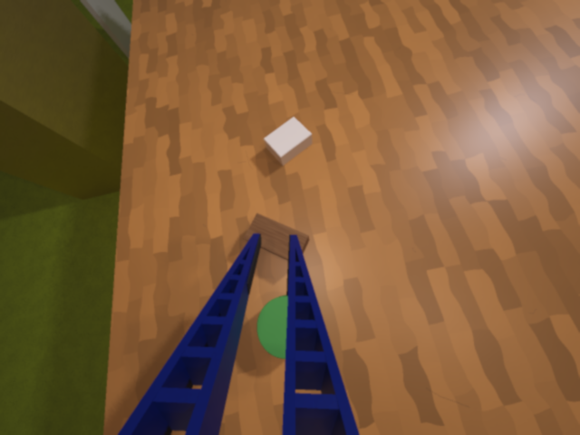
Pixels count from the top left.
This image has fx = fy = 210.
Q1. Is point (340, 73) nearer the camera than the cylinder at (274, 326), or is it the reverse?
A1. cylinder at (274, 326)

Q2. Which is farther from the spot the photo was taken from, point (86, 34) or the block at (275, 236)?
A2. point (86, 34)

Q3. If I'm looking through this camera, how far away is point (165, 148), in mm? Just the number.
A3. 241

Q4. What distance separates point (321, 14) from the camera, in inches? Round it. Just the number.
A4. 11

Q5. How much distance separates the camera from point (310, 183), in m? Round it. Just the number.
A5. 0.21

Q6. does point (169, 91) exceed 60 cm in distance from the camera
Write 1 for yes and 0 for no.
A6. 0

